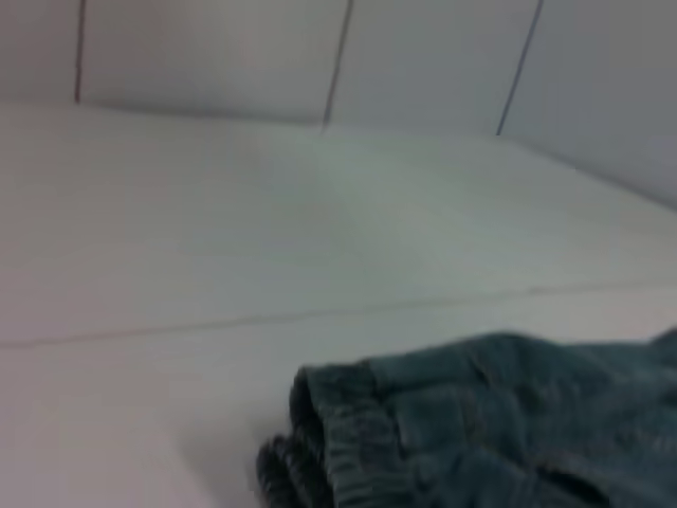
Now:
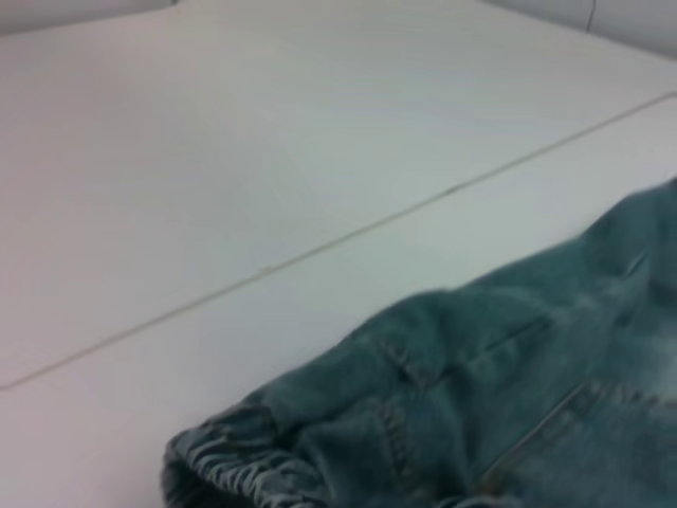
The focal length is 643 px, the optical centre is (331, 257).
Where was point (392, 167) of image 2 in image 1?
[484, 274]
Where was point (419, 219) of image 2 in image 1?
[501, 313]
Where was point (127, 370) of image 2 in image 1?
[262, 348]
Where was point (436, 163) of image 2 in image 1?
[521, 280]
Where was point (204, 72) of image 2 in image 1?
[340, 178]
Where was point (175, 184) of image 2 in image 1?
[309, 244]
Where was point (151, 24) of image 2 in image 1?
[303, 138]
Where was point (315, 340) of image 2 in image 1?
hidden
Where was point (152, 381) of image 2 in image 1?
[279, 359]
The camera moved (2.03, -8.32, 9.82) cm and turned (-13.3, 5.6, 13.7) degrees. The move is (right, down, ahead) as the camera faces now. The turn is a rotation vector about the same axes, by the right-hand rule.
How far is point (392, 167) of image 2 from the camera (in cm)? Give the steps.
Match in image 1: (484, 274)
Lens distortion: small
Corrected for the turn = (484, 274) rotated by (13.3, -5.6, -13.7) degrees = (404, 95)
Disparity in y = 95 - 167 = -72 px
Pixels from centre = 95 - 257 = -162 px
Depth = (focal length * move down - pixels from centre * move ahead) / disparity = (643 * (-8.32) - (-162) * 9.82) / (-72) = (-5349.76 - (-1590.84)) / (-72) = -3758.92 / (-72) = 52.2 cm
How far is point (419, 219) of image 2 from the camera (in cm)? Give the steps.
Match in image 1: (501, 313)
Lens distortion: small
Corrected for the turn = (501, 313) rotated by (13.3, -5.6, -13.7) degrees = (428, 130)
Disparity in y = 130 - 219 = -89 px
Pixels from centre = 130 - 257 = -127 px
Depth = (focal length * move down - pixels from centre * move ahead) / disparity = (643 * (-8.32) - (-127) * 9.82) / (-89) = (-5349.76 - (-1247.14)) / (-89) = -4102.62 / (-89) = 46.1 cm
